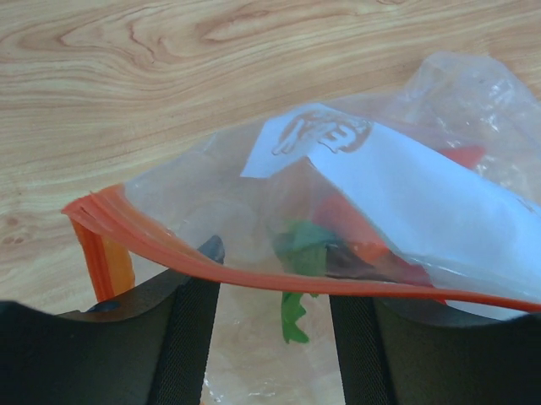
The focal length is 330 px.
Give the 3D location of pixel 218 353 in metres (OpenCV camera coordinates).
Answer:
(-0.036, 0.092, 0.203)

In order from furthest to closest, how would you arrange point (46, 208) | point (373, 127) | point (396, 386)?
point (373, 127) > point (46, 208) > point (396, 386)

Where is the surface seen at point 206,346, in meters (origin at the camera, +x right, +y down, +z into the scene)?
(-0.024, 0.048, 0.112)

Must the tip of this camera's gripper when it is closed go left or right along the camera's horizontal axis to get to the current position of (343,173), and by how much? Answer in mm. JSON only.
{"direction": "right", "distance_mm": 44}

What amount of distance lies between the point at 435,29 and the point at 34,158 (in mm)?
282

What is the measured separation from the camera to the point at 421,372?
0.056 metres

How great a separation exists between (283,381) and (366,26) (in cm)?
24.7

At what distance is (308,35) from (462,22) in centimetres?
12.3

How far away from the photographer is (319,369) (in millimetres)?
214

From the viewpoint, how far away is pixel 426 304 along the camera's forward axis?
0.079 meters

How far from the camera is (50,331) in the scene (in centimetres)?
4.0

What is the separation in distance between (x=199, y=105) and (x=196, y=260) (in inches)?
4.94

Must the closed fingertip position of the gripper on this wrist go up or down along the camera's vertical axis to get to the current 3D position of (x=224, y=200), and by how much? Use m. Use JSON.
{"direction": "up", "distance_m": 0.023}

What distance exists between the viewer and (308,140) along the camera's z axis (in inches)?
8.34

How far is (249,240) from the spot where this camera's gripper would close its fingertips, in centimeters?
5.3

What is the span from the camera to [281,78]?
21.7cm

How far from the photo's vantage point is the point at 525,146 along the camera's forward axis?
24.4 centimetres

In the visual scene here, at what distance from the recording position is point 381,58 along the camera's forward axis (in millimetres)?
232

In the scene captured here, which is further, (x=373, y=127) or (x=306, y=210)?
(x=373, y=127)

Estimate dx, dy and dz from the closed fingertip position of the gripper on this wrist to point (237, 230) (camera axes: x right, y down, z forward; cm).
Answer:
(-2.2, -0.5, 5.1)

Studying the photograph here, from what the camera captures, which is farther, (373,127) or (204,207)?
(373,127)

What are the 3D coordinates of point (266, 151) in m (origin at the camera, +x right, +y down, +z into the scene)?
(-0.006, -0.034, 0.209)

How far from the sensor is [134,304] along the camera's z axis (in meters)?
0.076

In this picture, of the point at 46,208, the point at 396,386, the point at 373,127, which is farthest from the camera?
the point at 373,127

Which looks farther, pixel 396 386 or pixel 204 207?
pixel 204 207

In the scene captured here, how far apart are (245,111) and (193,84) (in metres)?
0.036

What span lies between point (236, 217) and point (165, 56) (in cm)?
10.9
